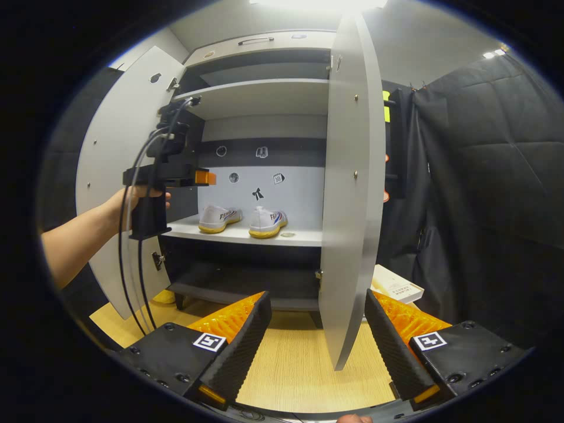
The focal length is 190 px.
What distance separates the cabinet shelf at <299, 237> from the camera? 43.9 centimetres
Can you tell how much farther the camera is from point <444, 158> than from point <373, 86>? 55.0 centimetres
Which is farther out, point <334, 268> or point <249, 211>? Point <249, 211>
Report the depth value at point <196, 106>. 50.4 centimetres
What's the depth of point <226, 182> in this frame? 69.2 centimetres
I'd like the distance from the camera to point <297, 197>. 67.8 centimetres
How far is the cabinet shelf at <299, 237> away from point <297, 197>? 27.1 centimetres
